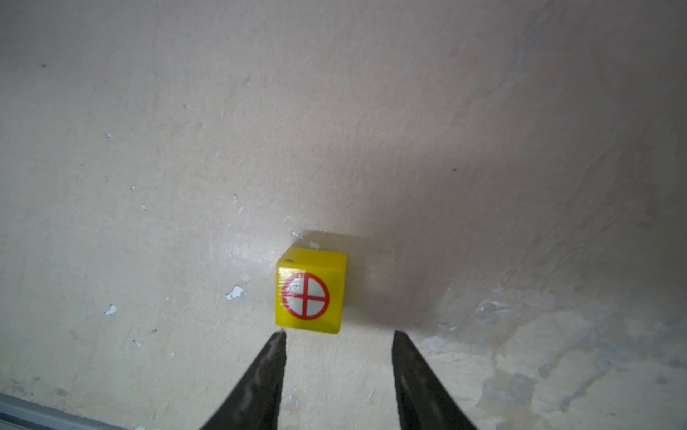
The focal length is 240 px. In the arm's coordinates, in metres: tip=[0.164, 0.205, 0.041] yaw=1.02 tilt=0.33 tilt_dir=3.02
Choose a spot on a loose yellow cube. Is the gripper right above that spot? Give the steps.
Loose yellow cube: pixel (311, 290)
Where the gripper would land: (340, 330)
Gap right in the image: about -0.013 m
Gap up in the image: about 0.017 m
Image right, in the arm's axes = (cos(yaw), sin(yaw)) = (cos(1.02), sin(1.02)) = (0.523, 0.852)
Image up, in the arm's axes = (-sin(yaw), cos(yaw)) = (-0.852, 0.523)
Move = gap right * image right + gap up * image up = -0.013 * (0.523, 0.852) + 0.017 * (-0.852, 0.523) = (-0.021, -0.002) m
Goal = tip + move = (0.164, 0.205) + (-0.021, -0.002) = (0.143, 0.203) m
Distance to move = sqrt((-0.021)^2 + (-0.002)^2) = 0.021 m
Lined up (within 0.02 m)? 0.021 >= 0.02, so no
